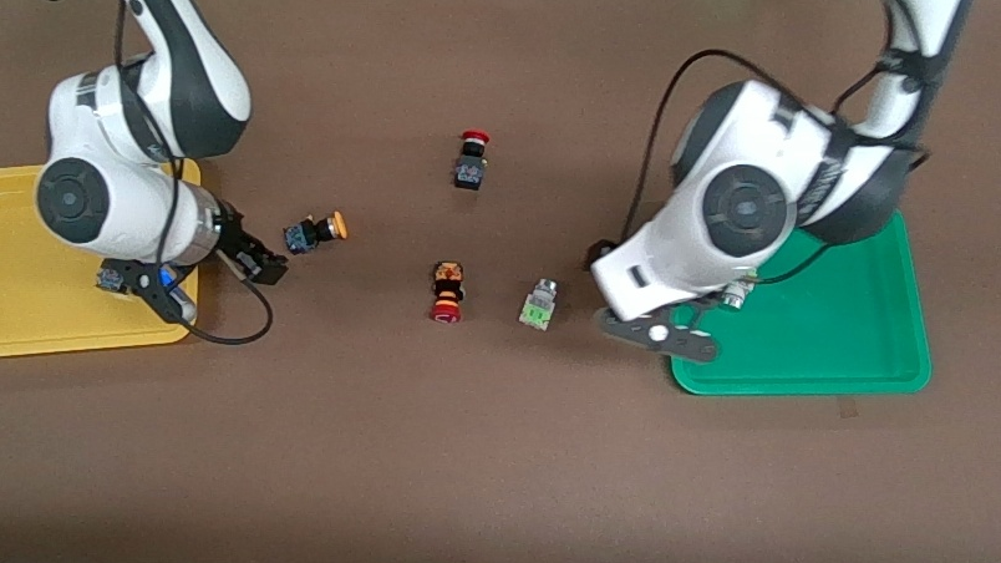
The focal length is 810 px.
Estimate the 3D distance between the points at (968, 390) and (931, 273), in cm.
15.8
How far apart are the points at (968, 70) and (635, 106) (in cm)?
49.7
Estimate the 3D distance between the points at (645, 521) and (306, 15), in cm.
85.6
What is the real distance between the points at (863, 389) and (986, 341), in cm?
19.4
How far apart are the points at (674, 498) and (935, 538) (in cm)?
32.0
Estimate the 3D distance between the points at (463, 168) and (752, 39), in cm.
48.1
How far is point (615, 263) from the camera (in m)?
0.750
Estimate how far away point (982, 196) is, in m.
1.126
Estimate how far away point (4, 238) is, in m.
1.108
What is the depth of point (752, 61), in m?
1.199
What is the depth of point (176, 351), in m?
1.064
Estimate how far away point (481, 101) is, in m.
1.182
